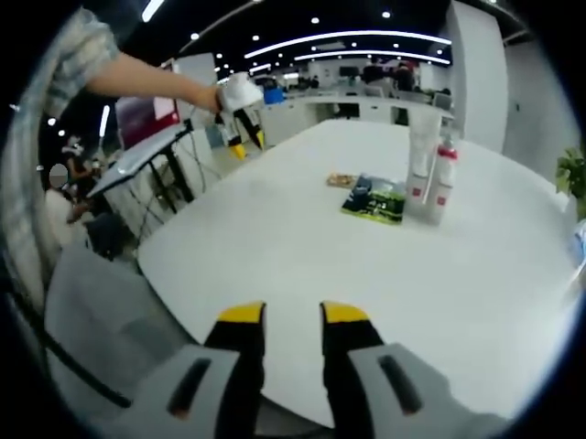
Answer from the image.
- the red-capped bottle at [444, 183] observed depth: 235 mm
- farther one between the dark green packet at [376, 198] and the white tube at [424, 155]: The dark green packet
- camera depth of the surface at [312, 124]: 2583 mm
- camera-to-surface at [147, 132] distance: 450 mm
- the surface at [156, 219] depth estimate: 1431 mm
- the surface at [296, 306] camera distance: 217 mm
- closer: the surface at [341, 174] or the surface at [136, 172]: The surface at [136, 172]
- the surface at [359, 171] depth estimate: 473 mm
